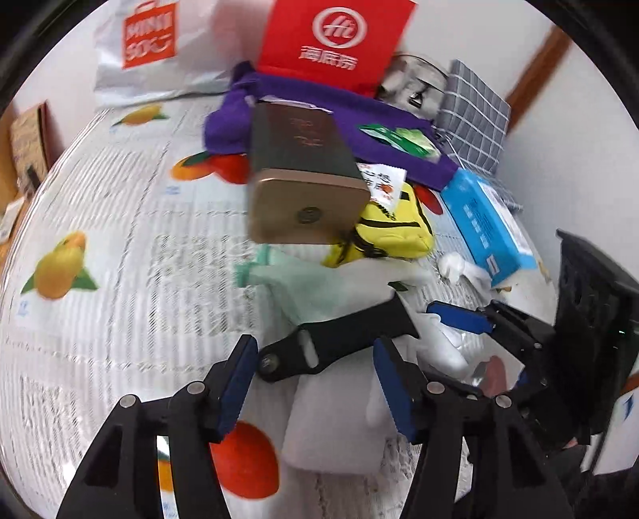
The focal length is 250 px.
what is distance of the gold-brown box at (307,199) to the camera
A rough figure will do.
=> 15 centimeters
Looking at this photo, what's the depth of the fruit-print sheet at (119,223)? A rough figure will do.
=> 15 centimeters
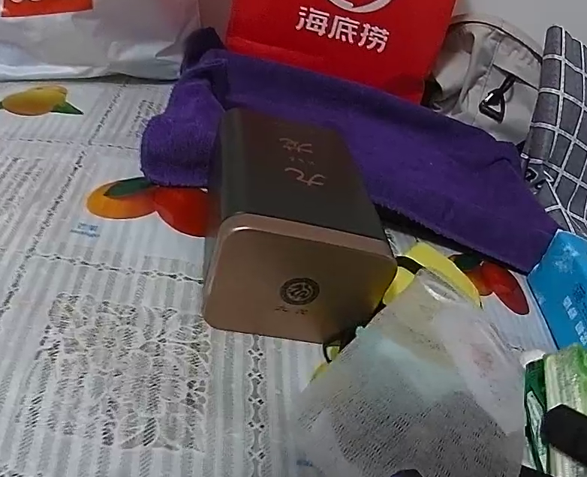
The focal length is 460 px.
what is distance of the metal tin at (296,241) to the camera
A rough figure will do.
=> 19 centimeters
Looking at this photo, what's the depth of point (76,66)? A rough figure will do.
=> 38 centimeters
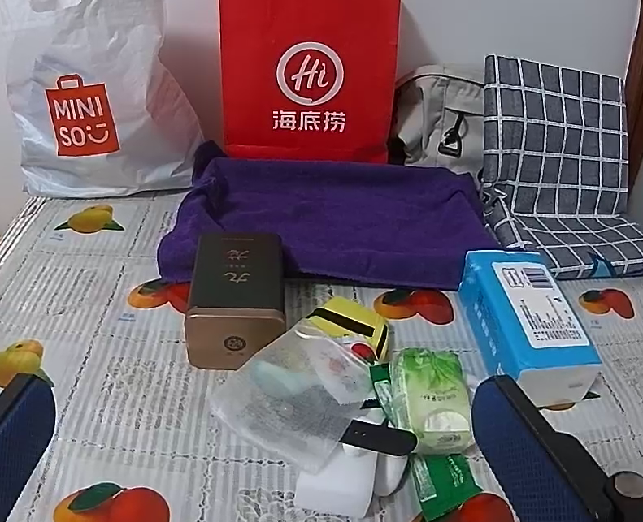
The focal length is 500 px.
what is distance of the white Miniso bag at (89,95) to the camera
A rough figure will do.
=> 51 centimeters
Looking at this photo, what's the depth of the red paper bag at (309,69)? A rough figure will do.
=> 60 centimeters
